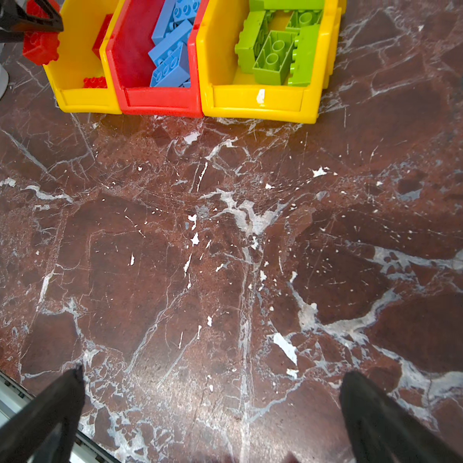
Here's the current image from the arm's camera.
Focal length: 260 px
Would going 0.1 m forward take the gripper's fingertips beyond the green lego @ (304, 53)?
No.
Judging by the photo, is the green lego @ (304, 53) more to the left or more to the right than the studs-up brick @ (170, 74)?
Right.
